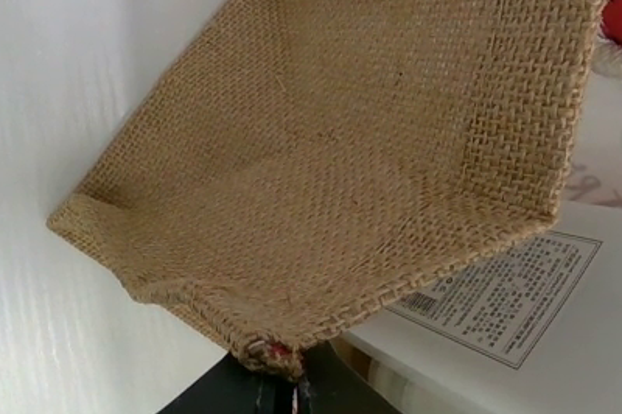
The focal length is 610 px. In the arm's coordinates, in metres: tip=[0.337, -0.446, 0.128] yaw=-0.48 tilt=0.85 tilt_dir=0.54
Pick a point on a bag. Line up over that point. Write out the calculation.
Bag: at (358, 134)
Where the gripper would land: (153, 253)
Offset right in the picture ≈ 0.031 m
Offset up in the picture ≈ 0.046 m
Picture right, in the arm's axes = (cos(yaw), sin(yaw)) = (cos(-0.48), sin(-0.48)) = (0.887, -0.462)
Picture up, in the arm's axes = (-sin(yaw), cos(yaw)) = (0.462, 0.887)
Move = offset right × picture right + offset up × picture up = 0.031 × (0.887, -0.462) + 0.046 × (0.462, 0.887) = (0.049, 0.026) m
Goal = tip + move = (0.337, -0.446) + (0.049, 0.026) = (0.386, -0.420) m
Distance to move = √(0.049² + 0.026²) = 0.055 m
Already lined up (within 0.02 m)? 0.055 ≥ 0.02, so no
